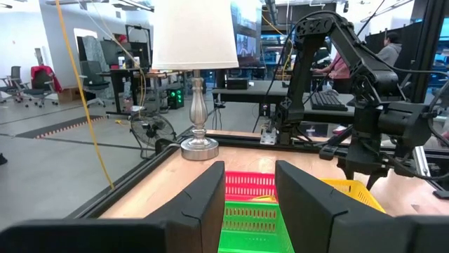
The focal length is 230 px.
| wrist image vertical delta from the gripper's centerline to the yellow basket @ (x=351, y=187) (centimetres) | down by 21 |
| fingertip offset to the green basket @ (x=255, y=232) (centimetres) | right by 4 / down by 26 / forward by 22 |
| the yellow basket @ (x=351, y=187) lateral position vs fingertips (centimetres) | right by 25 |
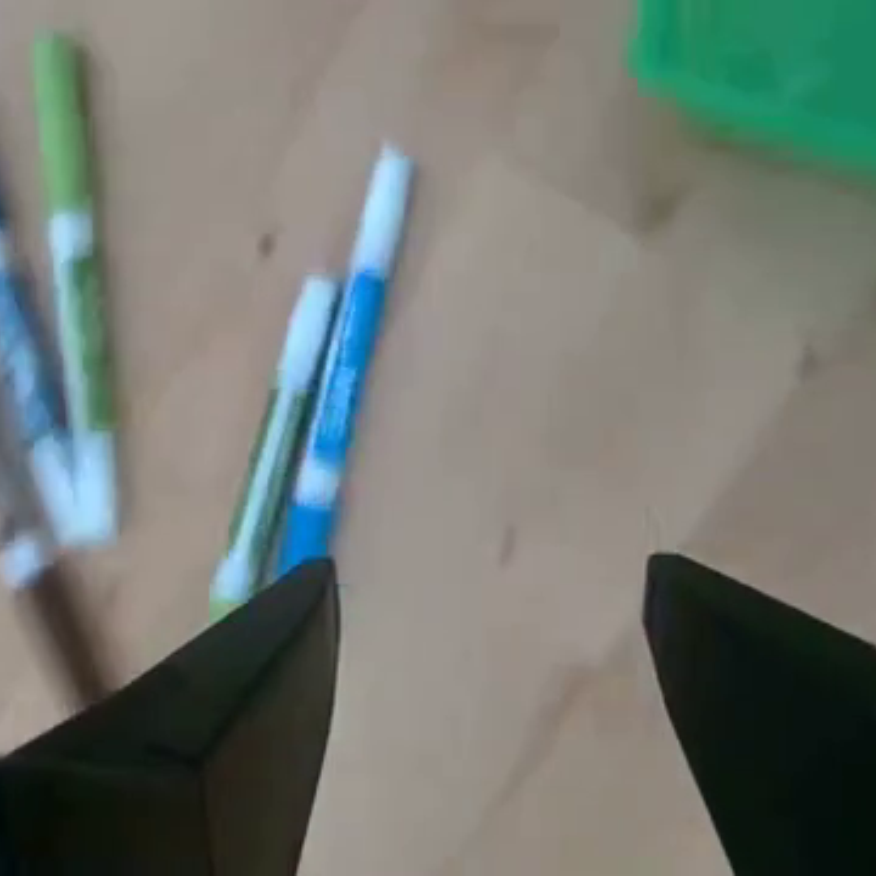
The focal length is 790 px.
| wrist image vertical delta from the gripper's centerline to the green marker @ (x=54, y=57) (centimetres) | up by 8 |
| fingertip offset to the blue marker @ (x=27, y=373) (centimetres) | left by 11 / up by 0 / forward by 10 |
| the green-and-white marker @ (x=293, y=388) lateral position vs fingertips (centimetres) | left by 4 |
